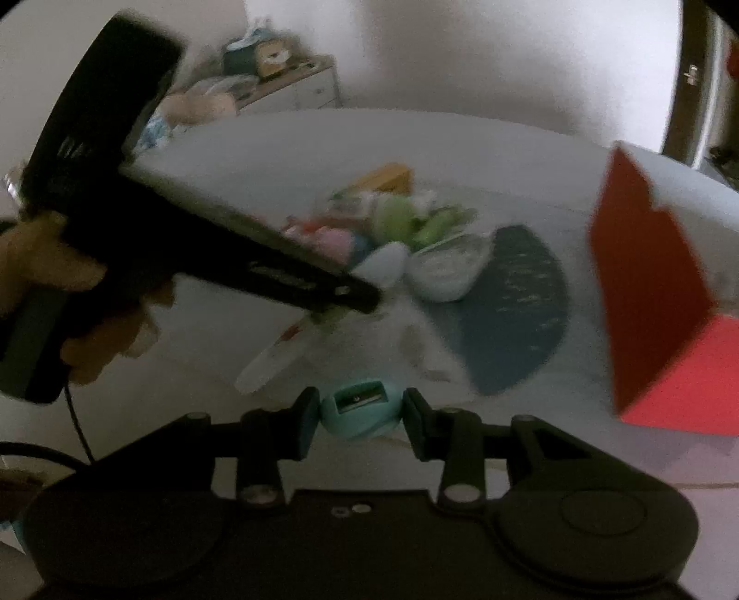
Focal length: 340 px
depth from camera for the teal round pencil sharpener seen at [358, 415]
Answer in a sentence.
The z-distance from the camera to the teal round pencil sharpener seen at [358, 415] is 119 mm.
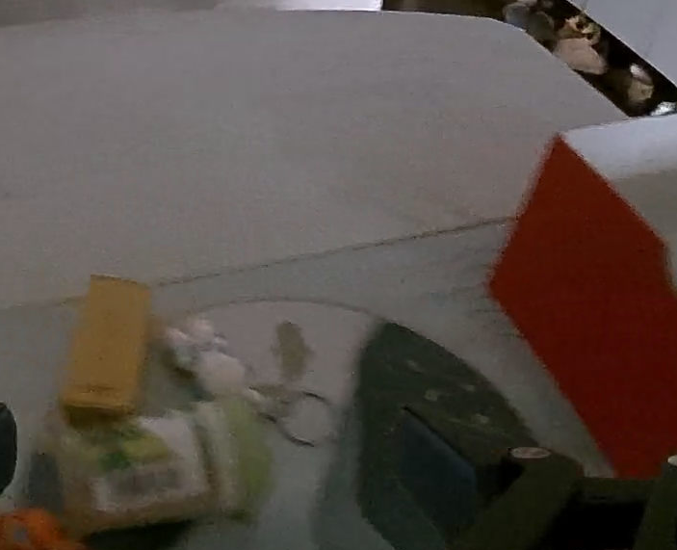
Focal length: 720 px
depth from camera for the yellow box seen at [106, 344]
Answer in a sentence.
The z-distance from the camera to the yellow box seen at [106, 344] is 293 mm.
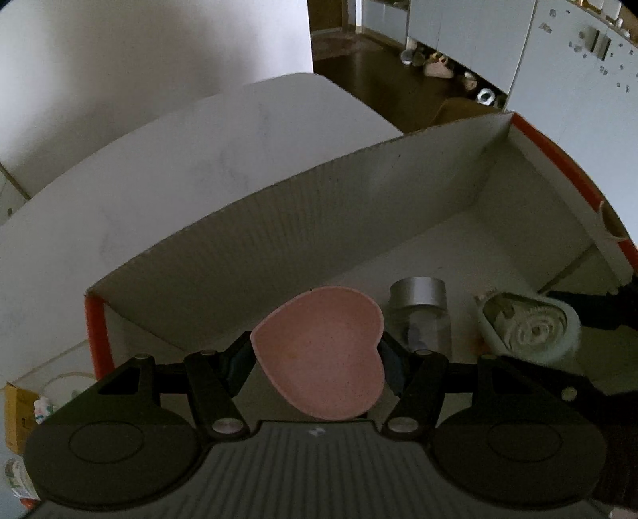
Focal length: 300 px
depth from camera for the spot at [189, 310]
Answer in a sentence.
The z-distance from the camera to the spot at [189, 310] is 161 mm.
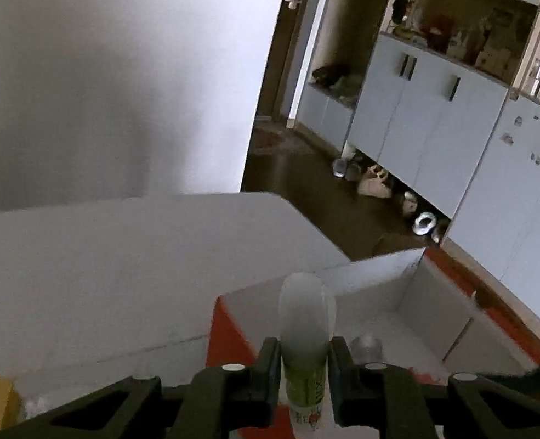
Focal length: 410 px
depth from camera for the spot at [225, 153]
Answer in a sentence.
The z-distance from the camera to the spot at [225, 153] is 1434 mm.
